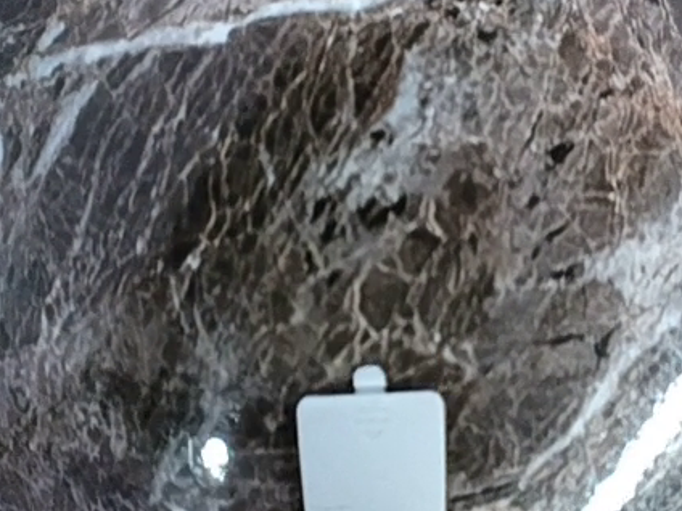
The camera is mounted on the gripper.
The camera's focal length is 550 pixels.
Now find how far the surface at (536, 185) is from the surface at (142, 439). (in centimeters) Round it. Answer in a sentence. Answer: The 3D distance between the surface at (142, 439) and the surface at (536, 185) comes to 8cm.
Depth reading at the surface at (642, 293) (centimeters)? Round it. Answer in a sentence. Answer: The distance between the lens and the surface at (642, 293) is 9cm.
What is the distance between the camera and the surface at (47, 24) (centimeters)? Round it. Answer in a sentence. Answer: As far as I can tell, the surface at (47, 24) is 9cm from the camera.
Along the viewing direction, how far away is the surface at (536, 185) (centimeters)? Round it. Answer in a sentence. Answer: The distance between the camera and the surface at (536, 185) comes out to 9cm.
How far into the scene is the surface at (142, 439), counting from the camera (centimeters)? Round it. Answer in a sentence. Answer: The distance from the camera to the surface at (142, 439) is 9cm.
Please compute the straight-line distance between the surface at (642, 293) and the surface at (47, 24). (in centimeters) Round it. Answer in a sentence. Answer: Going straight from the surface at (642, 293) to the surface at (47, 24) covers 12cm.
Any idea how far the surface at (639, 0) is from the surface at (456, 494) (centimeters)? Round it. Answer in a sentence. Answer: From the surface at (639, 0) to the surface at (456, 494) it is 10cm.
